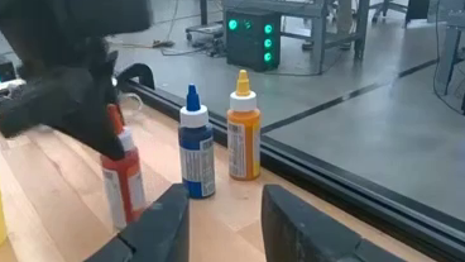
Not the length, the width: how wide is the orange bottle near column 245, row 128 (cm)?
3.4 centimeters.
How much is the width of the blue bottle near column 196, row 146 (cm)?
3.3 centimeters.
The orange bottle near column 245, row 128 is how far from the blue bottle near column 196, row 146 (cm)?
6.4 centimeters.
